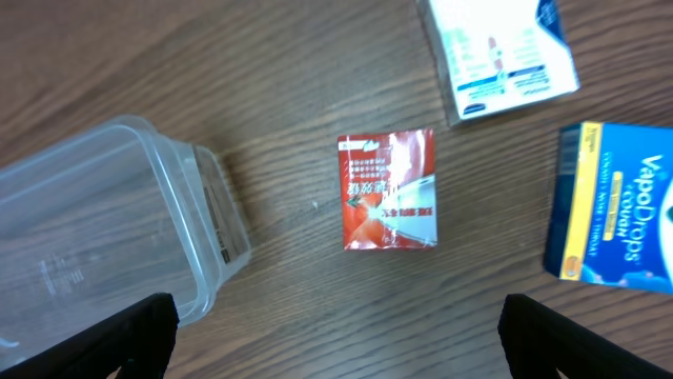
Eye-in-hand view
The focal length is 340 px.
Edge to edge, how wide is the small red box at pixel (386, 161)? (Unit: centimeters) Somewhere near 6.8 cm.
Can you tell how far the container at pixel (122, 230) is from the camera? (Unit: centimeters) Approximately 31.8 cm.
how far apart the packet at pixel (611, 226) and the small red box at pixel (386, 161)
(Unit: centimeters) ~16.0 cm
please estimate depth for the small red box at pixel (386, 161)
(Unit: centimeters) 25.1 cm.
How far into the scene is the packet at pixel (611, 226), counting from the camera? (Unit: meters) I'd say 0.232 m.
